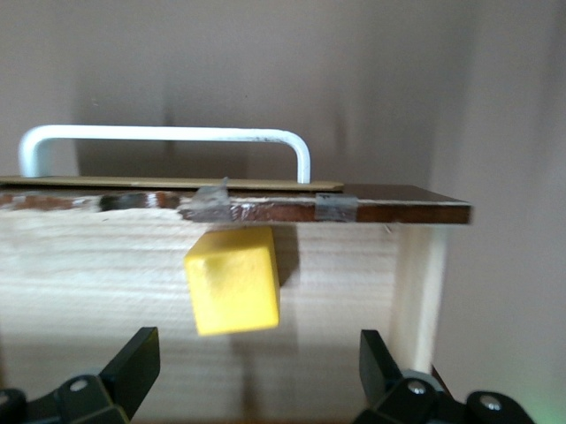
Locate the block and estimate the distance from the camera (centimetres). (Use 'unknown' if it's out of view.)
(x=233, y=280), 19 cm

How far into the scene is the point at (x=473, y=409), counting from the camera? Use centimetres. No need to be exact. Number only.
9

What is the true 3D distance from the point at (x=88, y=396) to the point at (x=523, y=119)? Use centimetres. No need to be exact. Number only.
40

